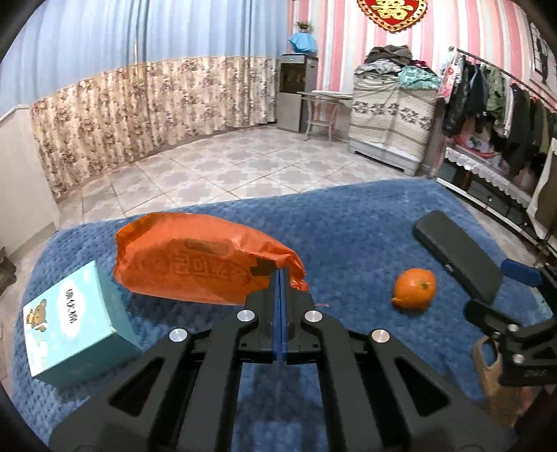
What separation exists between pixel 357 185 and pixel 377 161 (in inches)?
74.08

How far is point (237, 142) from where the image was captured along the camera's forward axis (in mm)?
2140

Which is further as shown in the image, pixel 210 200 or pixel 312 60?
pixel 312 60

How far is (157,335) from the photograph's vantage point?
0.434 ft

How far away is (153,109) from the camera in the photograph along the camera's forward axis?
1.62 metres

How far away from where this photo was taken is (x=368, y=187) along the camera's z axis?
30.7 centimetres

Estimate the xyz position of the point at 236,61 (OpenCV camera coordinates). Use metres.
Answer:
(-0.484, -1.829, 1.923)

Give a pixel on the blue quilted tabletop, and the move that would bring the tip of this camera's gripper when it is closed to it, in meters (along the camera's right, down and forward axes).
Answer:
(348, 223), offset (0.082, -0.033, 0.112)

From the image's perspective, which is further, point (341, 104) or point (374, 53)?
point (341, 104)

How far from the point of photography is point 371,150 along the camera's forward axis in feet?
6.06

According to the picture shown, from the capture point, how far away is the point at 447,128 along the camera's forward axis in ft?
3.94

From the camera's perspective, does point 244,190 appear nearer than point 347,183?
Yes

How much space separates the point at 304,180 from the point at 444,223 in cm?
127.6

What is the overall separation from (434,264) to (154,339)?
294 millimetres

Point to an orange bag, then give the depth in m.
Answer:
[195,259], 0.121 m

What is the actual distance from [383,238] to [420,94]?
1.85 m

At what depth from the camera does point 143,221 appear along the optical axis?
0.431 feet

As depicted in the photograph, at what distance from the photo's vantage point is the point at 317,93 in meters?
2.04

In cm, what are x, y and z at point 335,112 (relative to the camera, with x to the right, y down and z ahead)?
(65.7, -125.3, 219.6)
